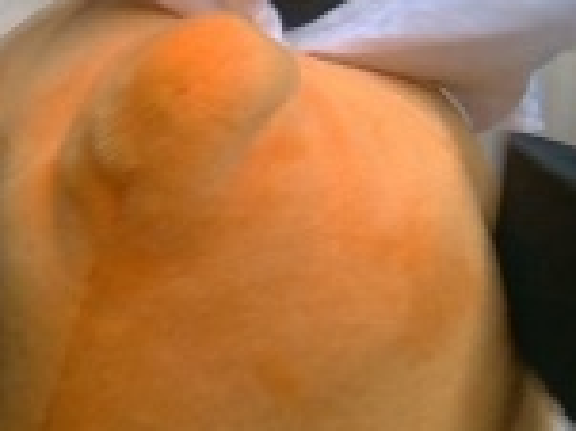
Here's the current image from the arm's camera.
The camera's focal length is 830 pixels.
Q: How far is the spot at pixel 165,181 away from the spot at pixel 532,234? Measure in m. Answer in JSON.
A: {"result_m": 0.042}
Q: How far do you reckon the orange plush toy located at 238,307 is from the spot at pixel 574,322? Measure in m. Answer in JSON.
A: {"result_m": 0.034}
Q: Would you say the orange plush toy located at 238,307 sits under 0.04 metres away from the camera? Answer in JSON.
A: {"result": false}
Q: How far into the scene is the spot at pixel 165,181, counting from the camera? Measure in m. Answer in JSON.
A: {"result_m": 0.078}
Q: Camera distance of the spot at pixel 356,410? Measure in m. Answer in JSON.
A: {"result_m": 0.083}
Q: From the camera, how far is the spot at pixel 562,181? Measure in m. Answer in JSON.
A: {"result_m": 0.091}
